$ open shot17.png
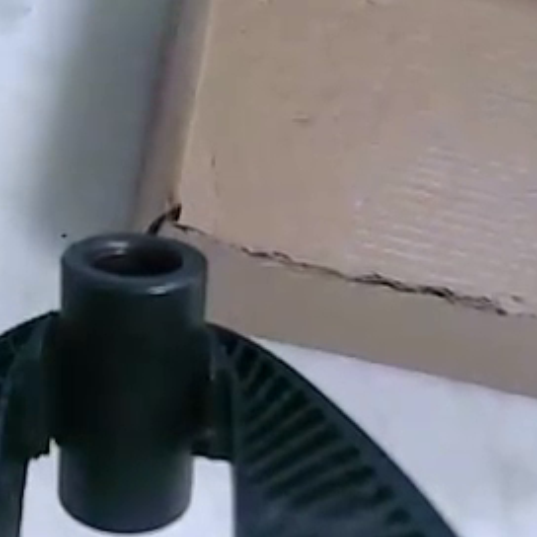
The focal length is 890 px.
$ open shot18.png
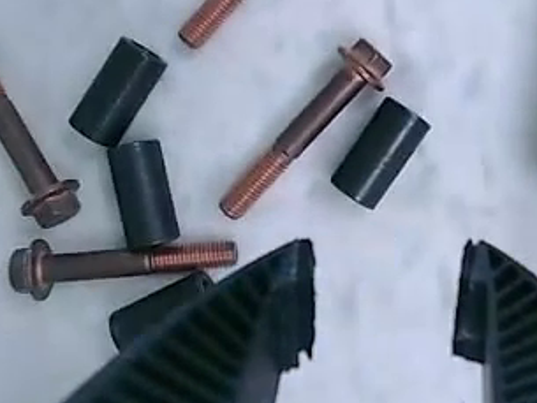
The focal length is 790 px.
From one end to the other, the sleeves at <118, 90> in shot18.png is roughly 1.4 in.
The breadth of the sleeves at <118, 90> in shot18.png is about 0.7 in.
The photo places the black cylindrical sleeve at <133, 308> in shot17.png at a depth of 4.6 in.
